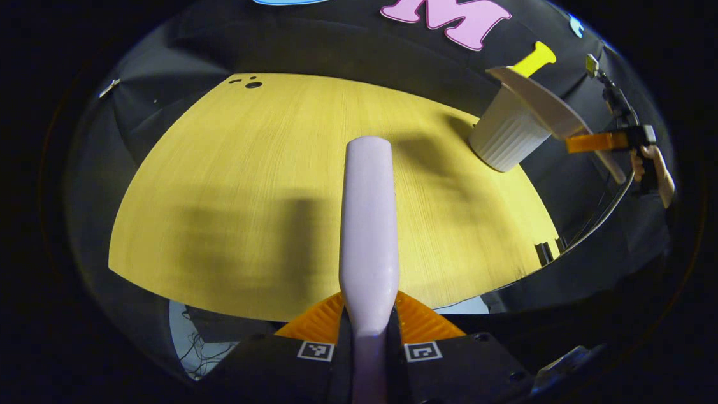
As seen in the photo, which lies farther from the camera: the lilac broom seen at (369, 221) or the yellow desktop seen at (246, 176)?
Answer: yellow desktop
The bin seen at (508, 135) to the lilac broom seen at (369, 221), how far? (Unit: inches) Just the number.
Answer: 21.0
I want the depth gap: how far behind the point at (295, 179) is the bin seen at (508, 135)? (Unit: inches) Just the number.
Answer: 3.9
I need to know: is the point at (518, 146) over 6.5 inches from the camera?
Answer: yes
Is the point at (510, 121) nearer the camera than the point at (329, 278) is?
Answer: no
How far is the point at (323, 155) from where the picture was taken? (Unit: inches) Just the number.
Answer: 14.0
